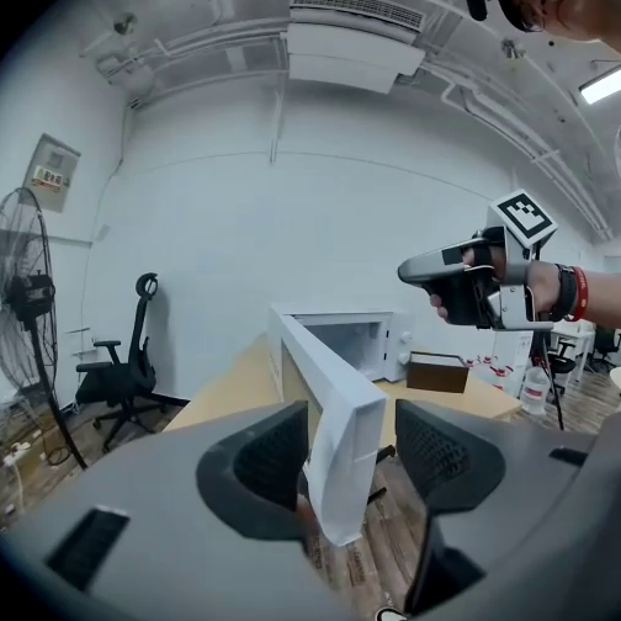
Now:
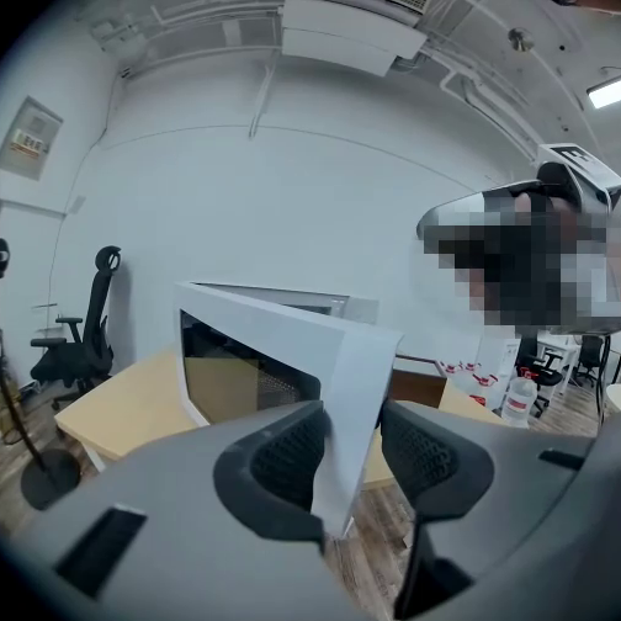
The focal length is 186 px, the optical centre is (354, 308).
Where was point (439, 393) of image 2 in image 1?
[463, 383]
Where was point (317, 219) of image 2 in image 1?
[341, 237]
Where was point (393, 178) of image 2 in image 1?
[405, 192]
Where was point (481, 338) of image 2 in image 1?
[495, 333]
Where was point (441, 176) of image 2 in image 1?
[448, 185]
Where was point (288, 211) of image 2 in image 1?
[315, 231]
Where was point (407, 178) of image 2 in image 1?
[417, 190]
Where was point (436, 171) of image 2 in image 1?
[443, 181]
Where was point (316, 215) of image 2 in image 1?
[339, 233]
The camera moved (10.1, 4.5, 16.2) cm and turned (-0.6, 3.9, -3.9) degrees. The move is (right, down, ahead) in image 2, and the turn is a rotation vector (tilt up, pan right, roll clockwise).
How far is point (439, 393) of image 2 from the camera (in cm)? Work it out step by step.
In image 1: (463, 383)
Lens distortion: too large to triangulate
Estimated depth ~ 44.6 cm
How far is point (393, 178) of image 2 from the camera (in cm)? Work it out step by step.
In image 1: (405, 192)
Lens distortion: too large to triangulate
Estimated depth ~ 131.7 cm
